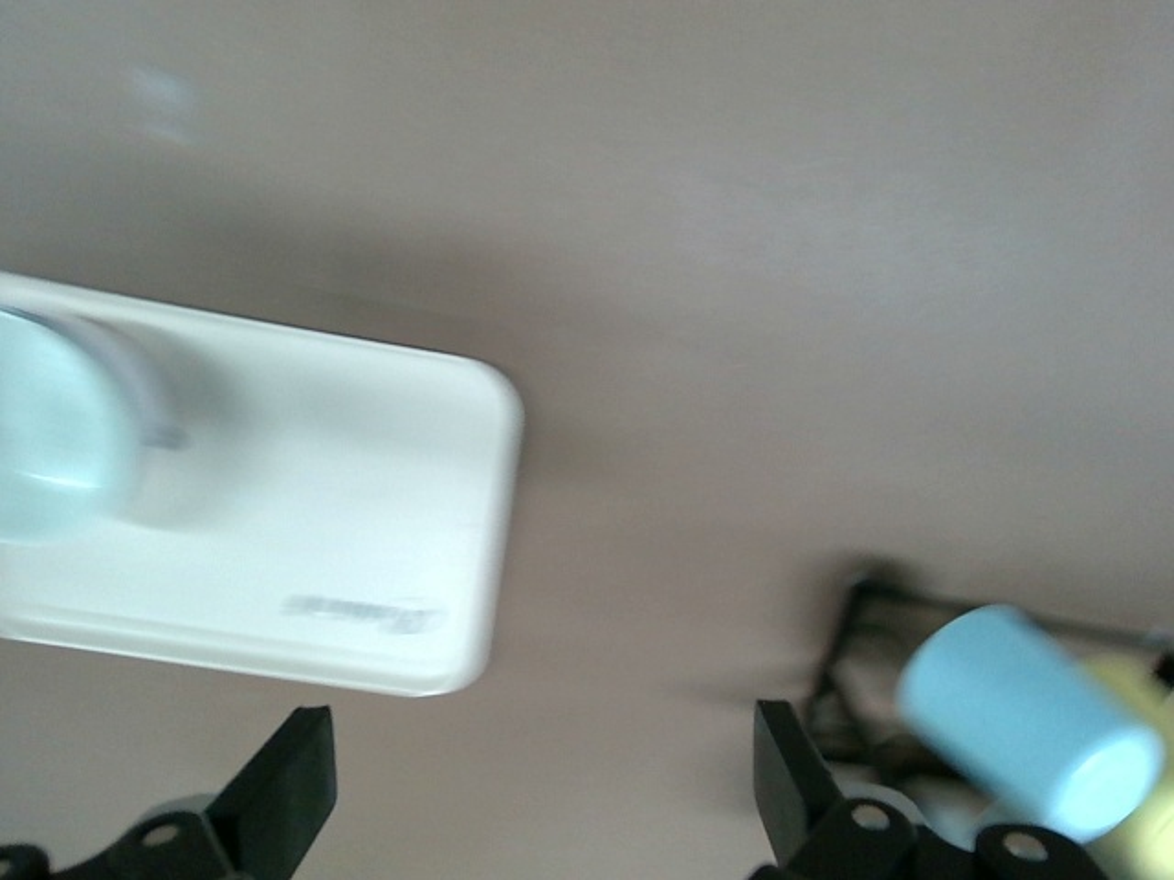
Q: Determine whether the light blue cup seen at column 993, row 695 is wider than 4 cm. Answer yes or no.
A: Yes
Q: How far away from the viewer does the light blue cup seen at column 993, row 695 sit? Tell me briefly.
A: About 32.9 cm.
